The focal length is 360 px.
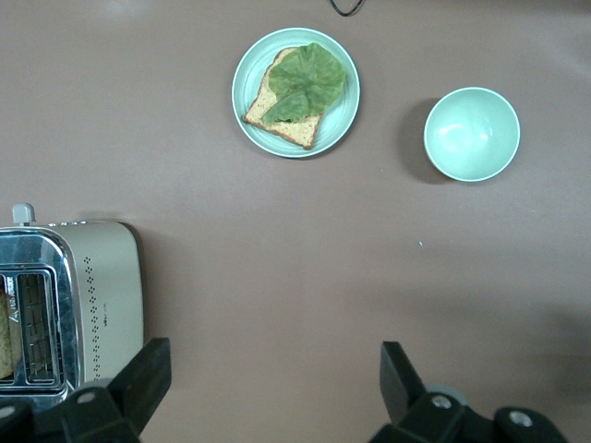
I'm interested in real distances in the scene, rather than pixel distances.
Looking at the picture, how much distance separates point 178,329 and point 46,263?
0.809 ft

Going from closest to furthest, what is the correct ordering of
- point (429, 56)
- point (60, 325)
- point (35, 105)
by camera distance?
point (60, 325)
point (429, 56)
point (35, 105)

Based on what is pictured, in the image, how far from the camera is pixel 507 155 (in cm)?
52.1

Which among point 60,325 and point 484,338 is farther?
point 484,338

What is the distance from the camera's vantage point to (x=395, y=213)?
22.79 inches

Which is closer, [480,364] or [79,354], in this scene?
[79,354]

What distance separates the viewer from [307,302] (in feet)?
1.960

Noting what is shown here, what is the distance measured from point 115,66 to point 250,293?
43.9cm

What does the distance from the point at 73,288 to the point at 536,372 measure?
0.703 meters

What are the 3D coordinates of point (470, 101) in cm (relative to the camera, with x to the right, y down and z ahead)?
(25.7, -18.4, 53.0)

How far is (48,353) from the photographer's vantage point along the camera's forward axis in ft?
1.496

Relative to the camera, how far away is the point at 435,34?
1.826 ft

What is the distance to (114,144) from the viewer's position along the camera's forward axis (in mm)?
599

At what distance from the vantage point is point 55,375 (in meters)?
0.449

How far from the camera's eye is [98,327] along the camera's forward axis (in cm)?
47.7

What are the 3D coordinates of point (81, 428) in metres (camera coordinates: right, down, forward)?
(-0.053, 0.050, 0.088)

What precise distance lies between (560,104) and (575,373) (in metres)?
0.431

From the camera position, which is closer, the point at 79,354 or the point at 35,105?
the point at 79,354

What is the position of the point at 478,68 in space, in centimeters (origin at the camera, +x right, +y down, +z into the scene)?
(28.3, -24.6, 55.6)

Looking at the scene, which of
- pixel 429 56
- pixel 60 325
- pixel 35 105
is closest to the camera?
pixel 60 325

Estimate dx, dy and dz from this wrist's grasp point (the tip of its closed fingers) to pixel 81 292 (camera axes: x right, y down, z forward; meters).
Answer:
(-0.264, 0.022, 0.285)

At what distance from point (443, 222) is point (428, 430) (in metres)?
0.528

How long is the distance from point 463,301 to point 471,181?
0.198 m

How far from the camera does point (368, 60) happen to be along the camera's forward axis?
1.853ft

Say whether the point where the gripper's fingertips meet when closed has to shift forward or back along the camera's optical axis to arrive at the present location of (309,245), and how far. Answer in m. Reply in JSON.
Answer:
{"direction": "forward", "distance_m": 0.426}

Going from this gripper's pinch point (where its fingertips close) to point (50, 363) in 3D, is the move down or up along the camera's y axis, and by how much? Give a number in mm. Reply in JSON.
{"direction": "down", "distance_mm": 115}

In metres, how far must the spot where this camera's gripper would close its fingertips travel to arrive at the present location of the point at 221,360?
0.496
